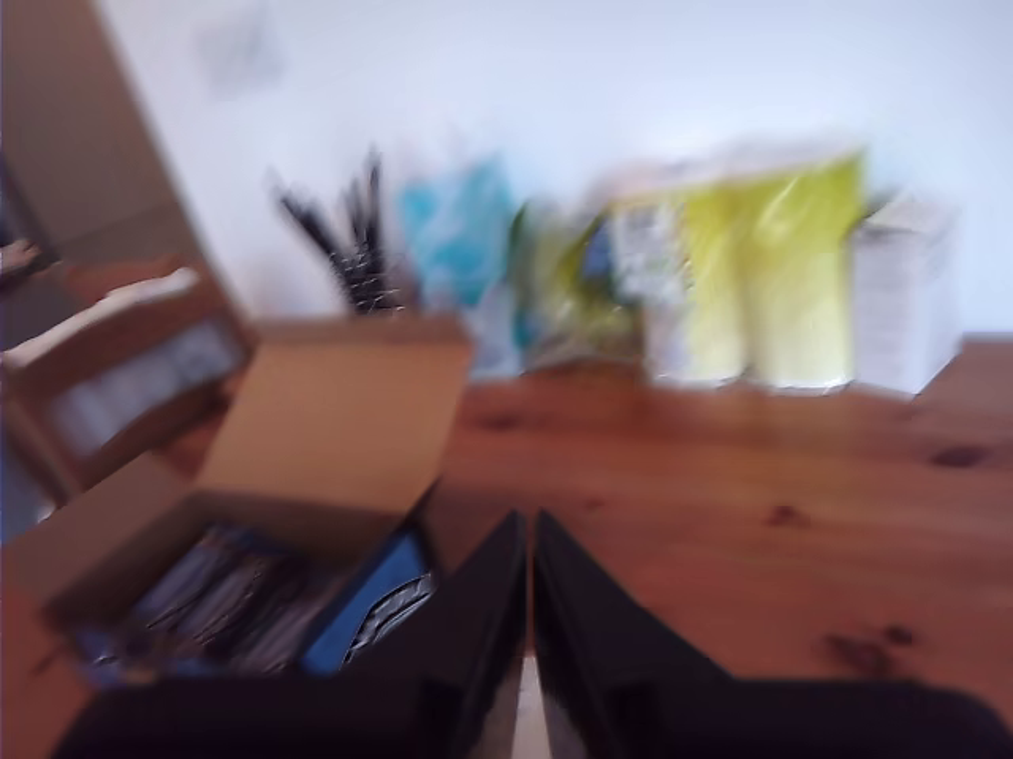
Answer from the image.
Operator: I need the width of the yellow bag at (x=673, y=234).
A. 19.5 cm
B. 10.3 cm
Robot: B.
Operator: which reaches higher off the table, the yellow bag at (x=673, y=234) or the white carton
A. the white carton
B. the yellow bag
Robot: B.
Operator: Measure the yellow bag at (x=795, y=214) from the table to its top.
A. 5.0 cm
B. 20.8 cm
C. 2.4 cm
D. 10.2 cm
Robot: B.
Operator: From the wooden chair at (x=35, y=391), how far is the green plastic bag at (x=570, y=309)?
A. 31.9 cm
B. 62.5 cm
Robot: B.
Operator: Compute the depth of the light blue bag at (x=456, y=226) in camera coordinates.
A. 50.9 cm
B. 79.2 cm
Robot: B.
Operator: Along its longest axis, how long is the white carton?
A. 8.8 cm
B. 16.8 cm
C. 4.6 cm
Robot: B.
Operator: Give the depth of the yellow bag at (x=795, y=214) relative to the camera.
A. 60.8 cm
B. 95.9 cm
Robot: A.
